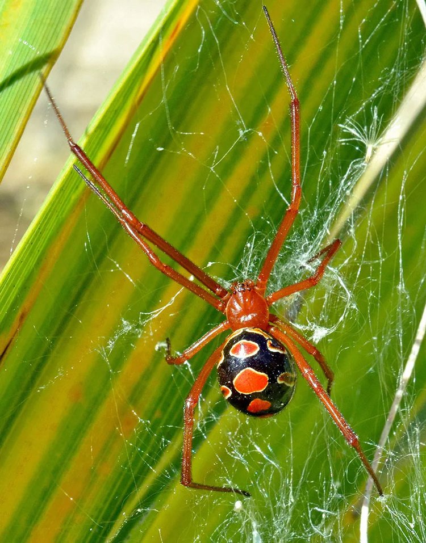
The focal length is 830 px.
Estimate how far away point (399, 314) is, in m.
0.082
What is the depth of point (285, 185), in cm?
7.9
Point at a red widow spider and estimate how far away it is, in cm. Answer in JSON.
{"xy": [243, 310], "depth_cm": 8.2}
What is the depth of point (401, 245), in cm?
8.1
